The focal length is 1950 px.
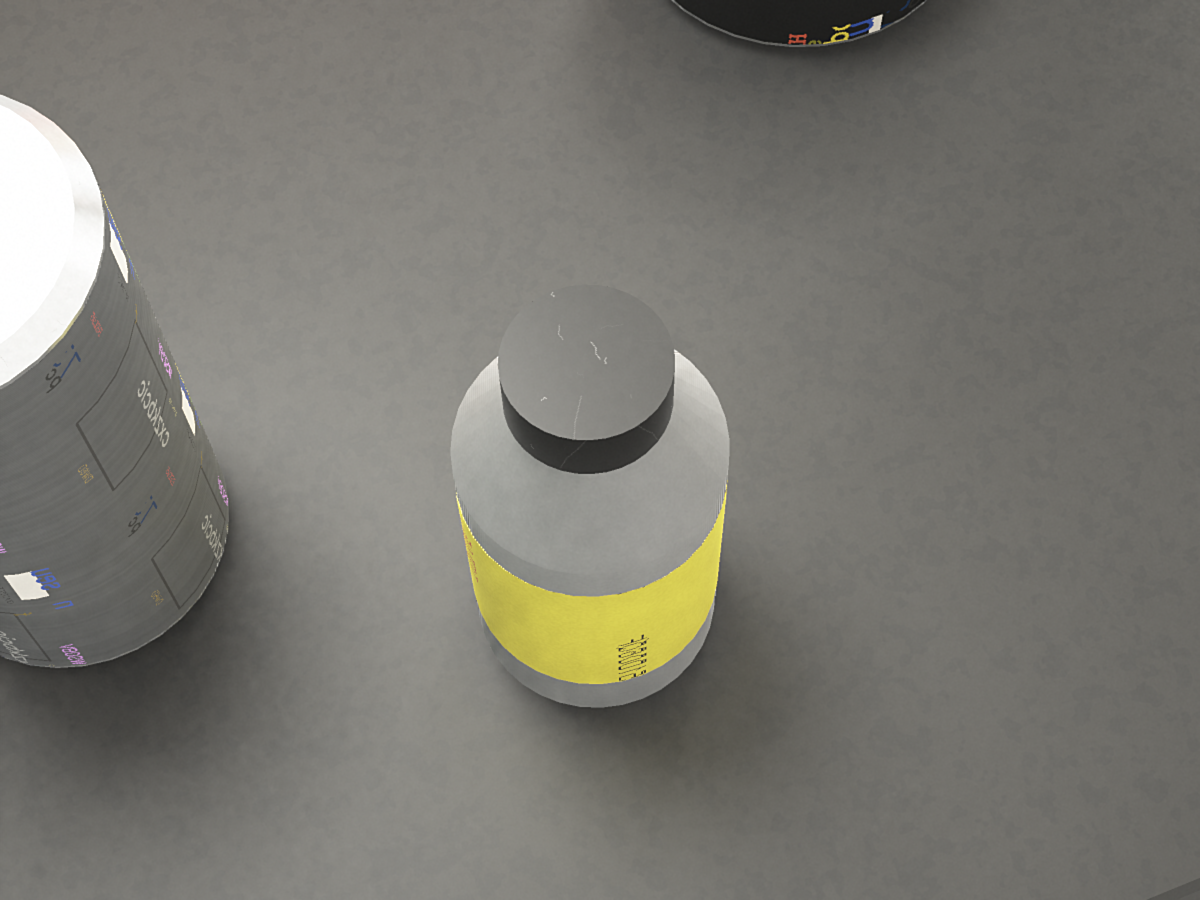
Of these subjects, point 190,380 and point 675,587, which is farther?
point 190,380

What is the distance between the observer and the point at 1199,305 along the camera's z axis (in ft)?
1.489

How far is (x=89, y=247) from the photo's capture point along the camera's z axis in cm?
32.4

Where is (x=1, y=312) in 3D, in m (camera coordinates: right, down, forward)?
(-0.097, -0.022, 0.316)

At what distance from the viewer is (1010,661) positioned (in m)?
0.416

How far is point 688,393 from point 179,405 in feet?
0.337

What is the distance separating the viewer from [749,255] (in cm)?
46.1

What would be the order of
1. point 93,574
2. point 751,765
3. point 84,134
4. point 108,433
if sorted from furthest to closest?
1. point 84,134
2. point 751,765
3. point 93,574
4. point 108,433

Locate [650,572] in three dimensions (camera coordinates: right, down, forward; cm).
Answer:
(0.9, 2.2, 35.3)

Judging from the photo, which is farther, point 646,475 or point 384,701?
point 384,701

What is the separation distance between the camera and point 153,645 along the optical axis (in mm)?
420

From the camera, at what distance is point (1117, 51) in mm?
486

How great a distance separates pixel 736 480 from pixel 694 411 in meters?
0.088

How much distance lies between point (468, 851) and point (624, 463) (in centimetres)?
10.7

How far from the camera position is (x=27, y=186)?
0.326 metres

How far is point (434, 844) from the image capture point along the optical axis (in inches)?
15.74

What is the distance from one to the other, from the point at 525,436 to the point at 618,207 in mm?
148
